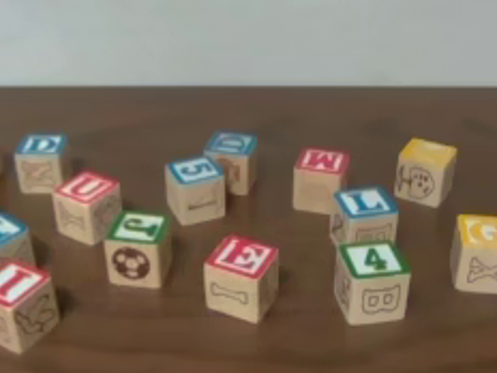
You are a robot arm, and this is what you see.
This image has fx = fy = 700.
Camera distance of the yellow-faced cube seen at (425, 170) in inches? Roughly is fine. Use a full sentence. The yellow-faced cube seen at (425, 170) sits 17 inches from the camera.
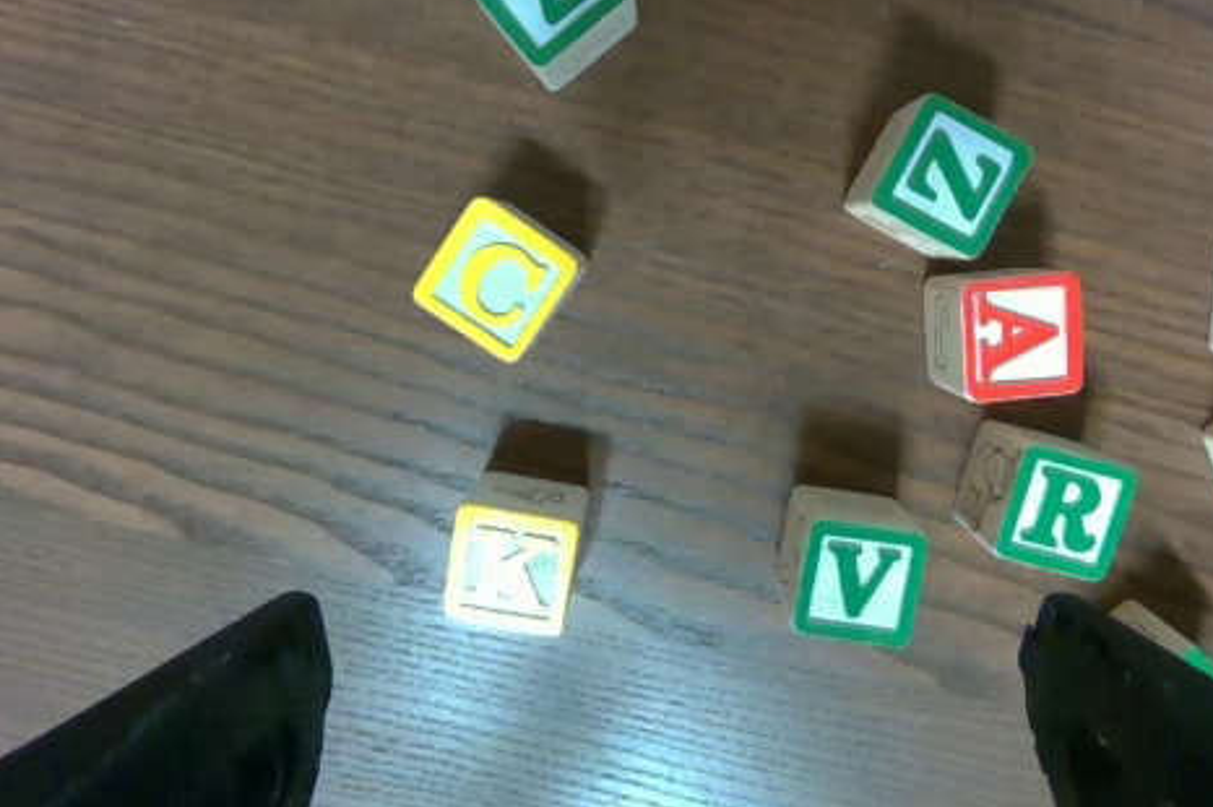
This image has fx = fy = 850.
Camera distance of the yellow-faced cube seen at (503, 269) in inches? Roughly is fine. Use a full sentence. The yellow-faced cube seen at (503, 269) sits 8 inches from the camera.
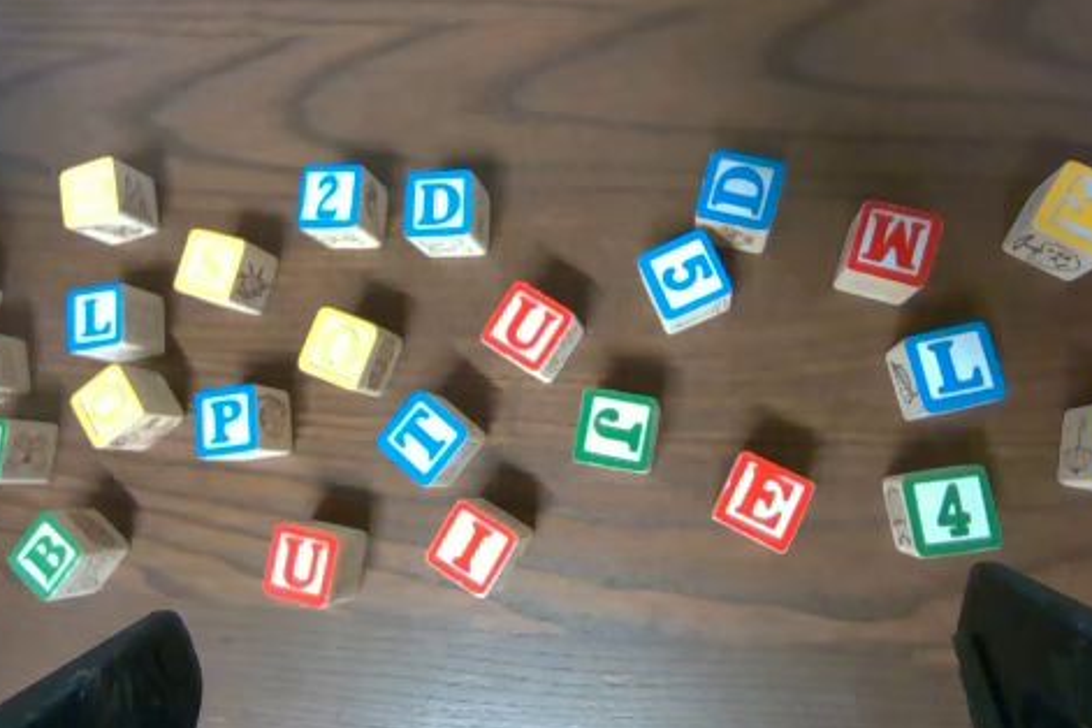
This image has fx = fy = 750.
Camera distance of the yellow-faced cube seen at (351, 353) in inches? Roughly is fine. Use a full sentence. The yellow-faced cube seen at (351, 353) sits 13 inches from the camera.
